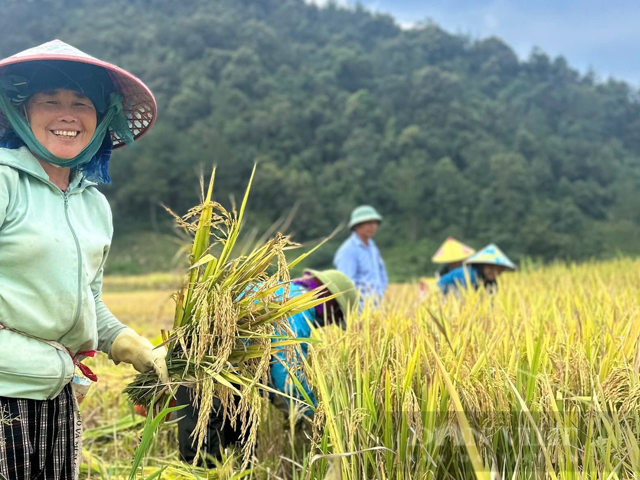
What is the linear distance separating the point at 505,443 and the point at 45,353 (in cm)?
117

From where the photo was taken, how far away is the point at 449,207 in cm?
4966

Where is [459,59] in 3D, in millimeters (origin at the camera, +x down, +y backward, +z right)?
(-23731, -81462, 18147)

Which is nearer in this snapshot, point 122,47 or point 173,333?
point 173,333

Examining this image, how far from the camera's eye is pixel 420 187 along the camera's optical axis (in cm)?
5002

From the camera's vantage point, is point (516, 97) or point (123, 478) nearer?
point (123, 478)

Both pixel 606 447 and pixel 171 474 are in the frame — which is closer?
pixel 606 447

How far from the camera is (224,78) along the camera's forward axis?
58216 millimetres

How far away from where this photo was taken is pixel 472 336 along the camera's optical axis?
216 cm

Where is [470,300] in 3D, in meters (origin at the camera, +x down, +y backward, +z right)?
(0.32, -3.25, 0.78)

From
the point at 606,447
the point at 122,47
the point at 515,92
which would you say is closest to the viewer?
the point at 606,447

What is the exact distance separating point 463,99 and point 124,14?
4474 cm

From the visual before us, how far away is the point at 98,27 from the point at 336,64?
92.9ft

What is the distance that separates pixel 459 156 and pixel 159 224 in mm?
27632

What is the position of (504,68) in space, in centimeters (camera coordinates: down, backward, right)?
(-2279, -8264, 2428)

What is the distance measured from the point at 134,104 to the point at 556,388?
4.77 feet

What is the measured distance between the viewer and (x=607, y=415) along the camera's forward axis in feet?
5.15

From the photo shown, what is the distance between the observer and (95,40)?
6258 cm

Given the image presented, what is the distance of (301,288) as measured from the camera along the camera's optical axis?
2.24m

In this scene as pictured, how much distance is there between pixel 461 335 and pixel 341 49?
74.1m

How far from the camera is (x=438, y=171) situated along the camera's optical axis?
5084 centimetres

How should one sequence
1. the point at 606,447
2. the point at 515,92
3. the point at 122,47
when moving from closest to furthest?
the point at 606,447, the point at 122,47, the point at 515,92

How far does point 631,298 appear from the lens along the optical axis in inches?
123
